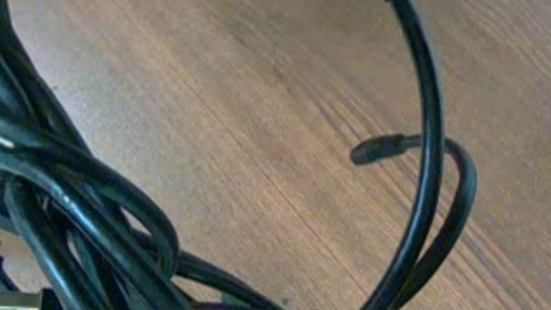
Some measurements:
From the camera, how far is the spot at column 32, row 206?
roughly 12.6 centimetres
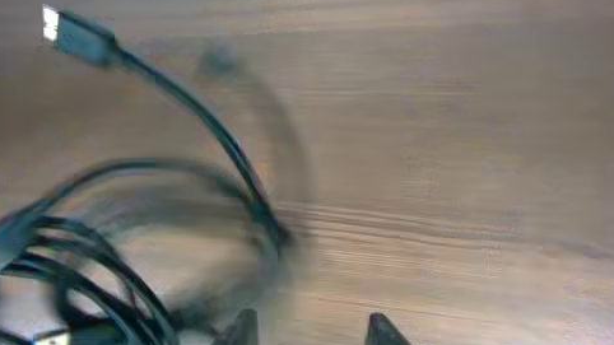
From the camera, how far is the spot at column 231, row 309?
roughly 47.4 centimetres
